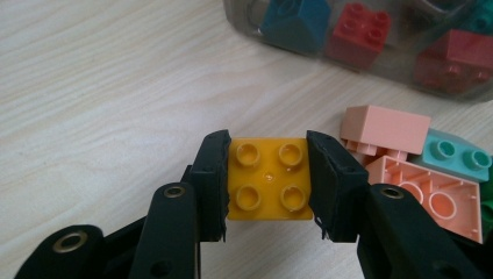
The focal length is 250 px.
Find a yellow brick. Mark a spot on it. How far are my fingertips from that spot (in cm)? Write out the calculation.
Where the fingertips would meet: at (267, 156), depth ≈ 11.4 cm
Yellow brick: at (268, 181), depth ≈ 9.6 cm
Forward = object depth - fingertip depth = 9.6 - 11.4 = -1.8 cm
Right of the fingertips ≈ -0.1 cm
Down from the fingertips ≈ 0.9 cm
Straight-line distance = √(forward² + right² + down²) = √((-1.8)² + (-0.1)² + 0.9²) = 2.0 cm
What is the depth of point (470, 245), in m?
0.06
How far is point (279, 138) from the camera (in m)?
0.10
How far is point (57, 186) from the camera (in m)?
0.14
